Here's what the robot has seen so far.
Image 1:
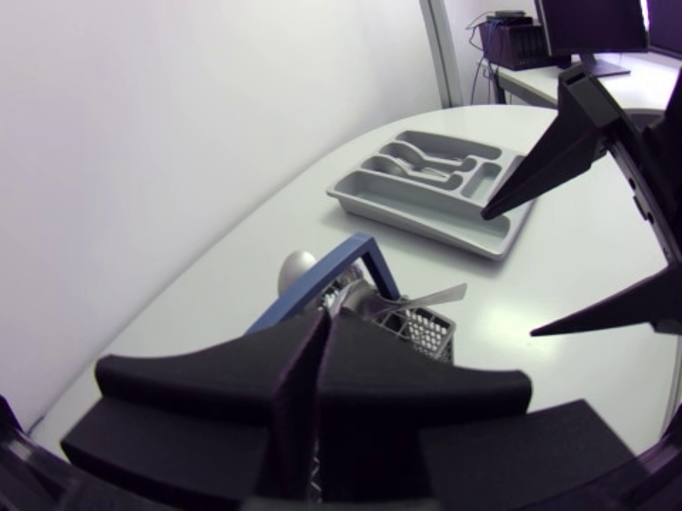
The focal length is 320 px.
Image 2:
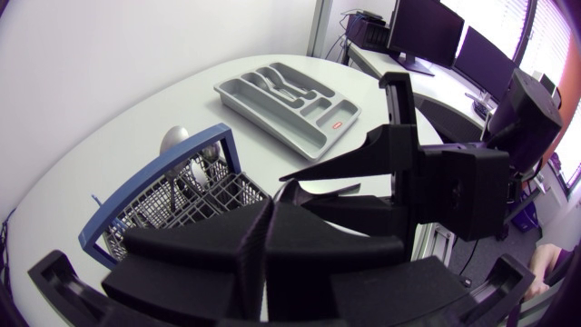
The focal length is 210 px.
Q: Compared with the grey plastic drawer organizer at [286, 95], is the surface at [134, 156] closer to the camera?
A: Yes.
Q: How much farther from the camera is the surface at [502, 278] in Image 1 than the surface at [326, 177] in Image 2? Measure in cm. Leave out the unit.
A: 29
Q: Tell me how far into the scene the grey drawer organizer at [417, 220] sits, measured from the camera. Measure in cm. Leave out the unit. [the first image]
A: 49
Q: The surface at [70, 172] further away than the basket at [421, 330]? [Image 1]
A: Yes.
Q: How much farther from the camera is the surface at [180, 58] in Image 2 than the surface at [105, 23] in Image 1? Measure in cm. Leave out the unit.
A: 27
